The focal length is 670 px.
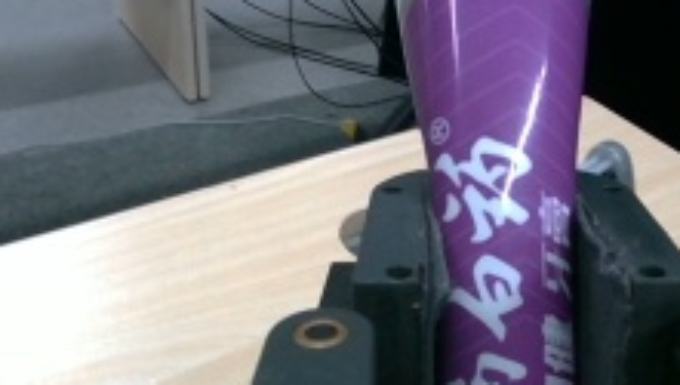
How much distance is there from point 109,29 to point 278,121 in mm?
655

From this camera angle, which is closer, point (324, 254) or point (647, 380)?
point (647, 380)

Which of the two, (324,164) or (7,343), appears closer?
(7,343)

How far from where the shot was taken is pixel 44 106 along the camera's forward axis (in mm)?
1620

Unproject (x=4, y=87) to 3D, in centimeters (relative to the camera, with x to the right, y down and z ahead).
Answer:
(-76.4, -24.4, 167.1)

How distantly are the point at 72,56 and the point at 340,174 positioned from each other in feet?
5.160

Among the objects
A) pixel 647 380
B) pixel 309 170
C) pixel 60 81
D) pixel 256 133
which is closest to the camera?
pixel 647 380

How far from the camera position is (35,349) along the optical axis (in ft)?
1.029

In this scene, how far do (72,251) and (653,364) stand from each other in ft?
1.116

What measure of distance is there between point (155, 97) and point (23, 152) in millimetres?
330

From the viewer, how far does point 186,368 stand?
0.309 metres

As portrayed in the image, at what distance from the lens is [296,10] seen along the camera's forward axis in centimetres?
203.2

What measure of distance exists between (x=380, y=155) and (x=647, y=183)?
186 mm

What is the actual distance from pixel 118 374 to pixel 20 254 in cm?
9.7

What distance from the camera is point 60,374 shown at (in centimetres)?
30.4

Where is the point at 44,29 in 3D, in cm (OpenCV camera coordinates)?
(-78.3, -44.1, 192.7)

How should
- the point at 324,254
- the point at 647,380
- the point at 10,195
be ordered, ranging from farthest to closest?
the point at 10,195, the point at 324,254, the point at 647,380

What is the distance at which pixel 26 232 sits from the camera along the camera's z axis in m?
1.344

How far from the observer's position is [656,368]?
69 millimetres

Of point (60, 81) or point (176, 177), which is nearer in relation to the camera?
point (176, 177)

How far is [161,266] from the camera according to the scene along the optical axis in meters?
0.358

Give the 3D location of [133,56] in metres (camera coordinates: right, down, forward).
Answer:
(-0.528, -0.355, 1.838)

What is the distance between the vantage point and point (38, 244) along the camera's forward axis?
0.366m
